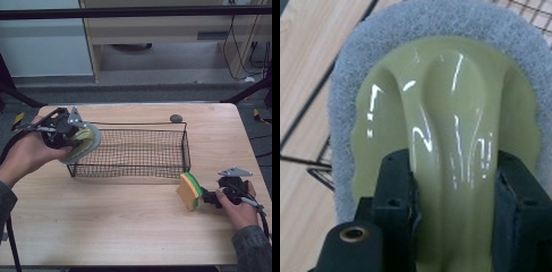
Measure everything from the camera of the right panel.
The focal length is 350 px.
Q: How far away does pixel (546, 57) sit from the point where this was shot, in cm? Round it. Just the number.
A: 11
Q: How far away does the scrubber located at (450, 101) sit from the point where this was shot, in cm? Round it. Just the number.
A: 9
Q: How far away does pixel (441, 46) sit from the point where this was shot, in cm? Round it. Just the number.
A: 9
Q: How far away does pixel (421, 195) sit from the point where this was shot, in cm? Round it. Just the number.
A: 9
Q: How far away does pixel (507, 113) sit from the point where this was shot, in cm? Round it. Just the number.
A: 11
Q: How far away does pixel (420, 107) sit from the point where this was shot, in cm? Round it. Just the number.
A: 9
